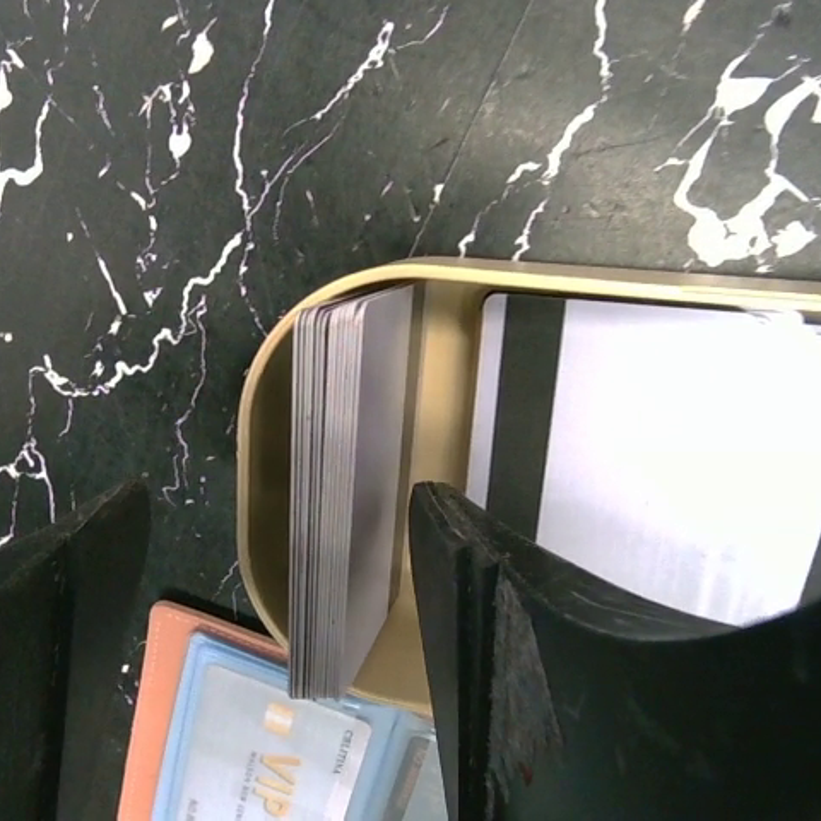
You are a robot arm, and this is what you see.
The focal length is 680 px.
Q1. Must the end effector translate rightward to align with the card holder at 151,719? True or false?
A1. False

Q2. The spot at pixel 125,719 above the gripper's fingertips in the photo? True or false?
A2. False

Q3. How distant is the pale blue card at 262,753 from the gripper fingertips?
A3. 0.110 m

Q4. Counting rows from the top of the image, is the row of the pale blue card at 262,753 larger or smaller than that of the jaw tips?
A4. Larger

